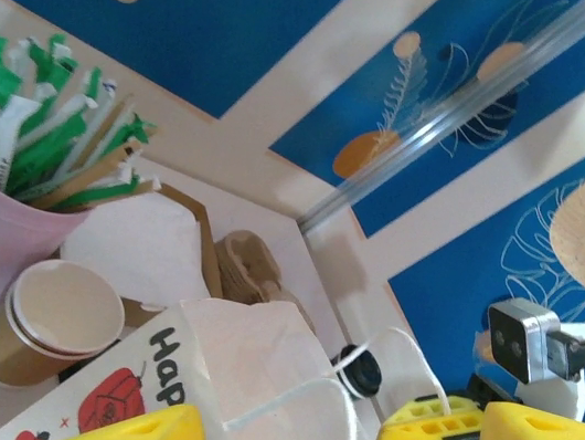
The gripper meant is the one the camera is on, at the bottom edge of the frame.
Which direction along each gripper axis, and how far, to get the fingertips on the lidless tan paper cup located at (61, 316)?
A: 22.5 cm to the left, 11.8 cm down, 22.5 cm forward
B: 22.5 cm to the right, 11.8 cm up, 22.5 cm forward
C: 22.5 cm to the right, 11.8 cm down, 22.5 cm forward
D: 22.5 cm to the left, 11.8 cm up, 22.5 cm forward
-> A
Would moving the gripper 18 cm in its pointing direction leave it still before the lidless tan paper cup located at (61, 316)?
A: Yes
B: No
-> A
